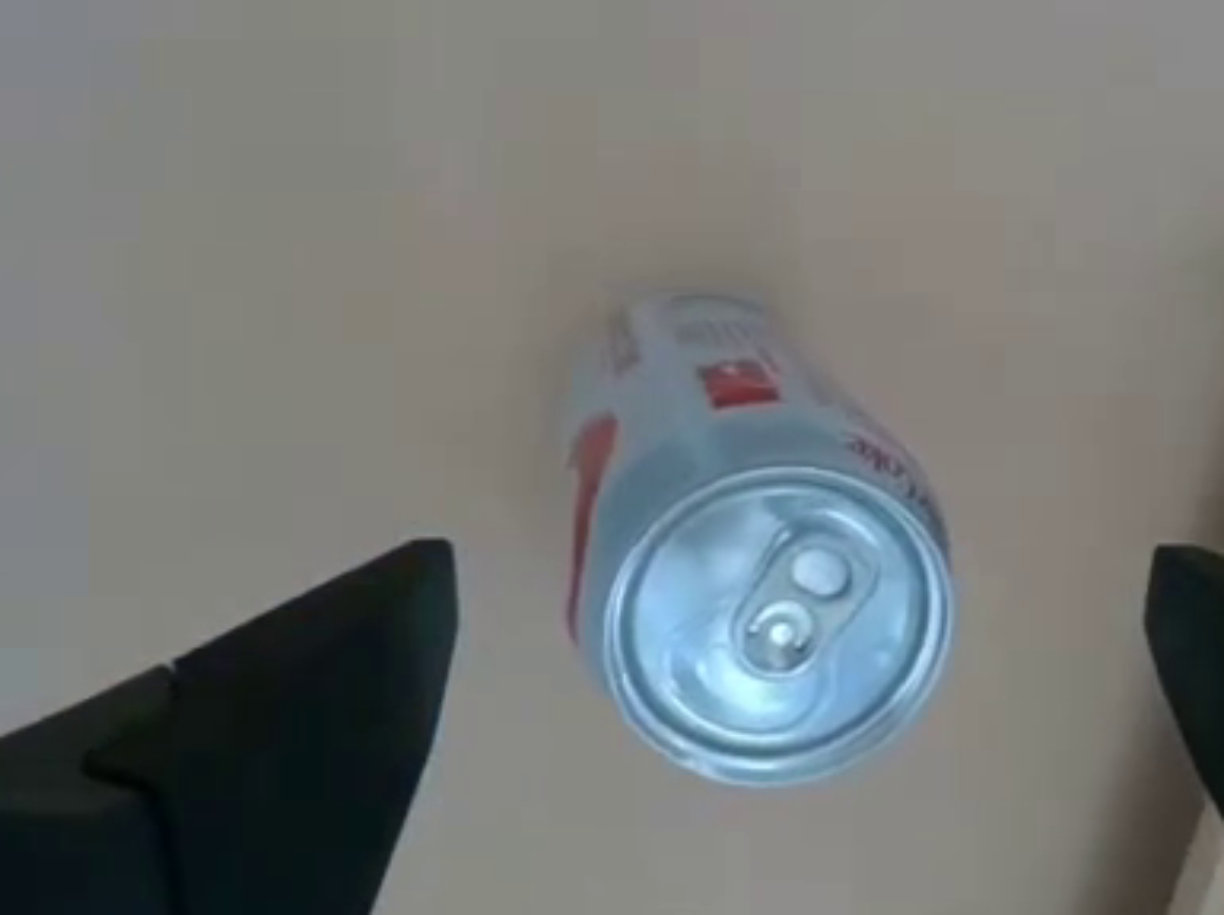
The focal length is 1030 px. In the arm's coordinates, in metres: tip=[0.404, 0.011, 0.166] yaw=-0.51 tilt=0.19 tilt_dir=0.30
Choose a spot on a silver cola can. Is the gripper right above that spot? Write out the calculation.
Silver cola can: pixel (758, 608)
Where the gripper would land: (745, 472)
Offset right in the picture ≈ 0.001 m
Offset up in the picture ≈ -0.021 m
Picture right, in the arm's axes = (cos(yaw), sin(yaw)) = (cos(-0.51), sin(-0.51)) = (0.873, -0.488)
Picture up, in the arm's axes = (-sin(yaw), cos(yaw)) = (0.488, 0.873)
Move = offset right · picture right + offset up · picture up = 0.001 · (0.873, -0.488) + (-0.021) · (0.488, 0.873) = (-0.009, -0.019) m
Goal = tip + move = (0.404, 0.011) + (-0.009, -0.019) = (0.395, -0.008) m
Length of the move = √((-0.009)² + (-0.019)²) = 0.021 m
Lined up (within 0.02 m)? 0.021 ≥ 0.02, so no
